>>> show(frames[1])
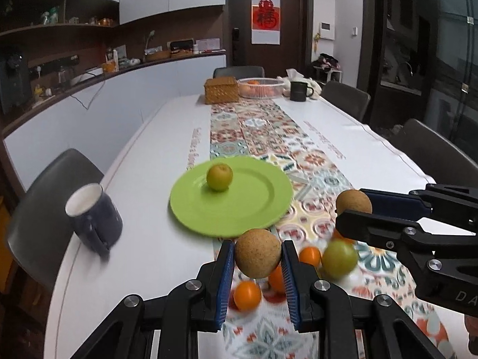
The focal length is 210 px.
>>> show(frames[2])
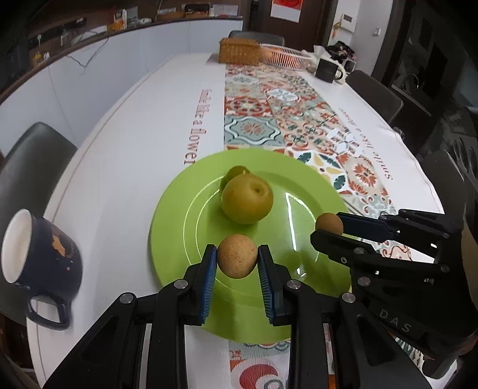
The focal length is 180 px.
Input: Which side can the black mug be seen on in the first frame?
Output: left
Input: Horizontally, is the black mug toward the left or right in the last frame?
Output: right
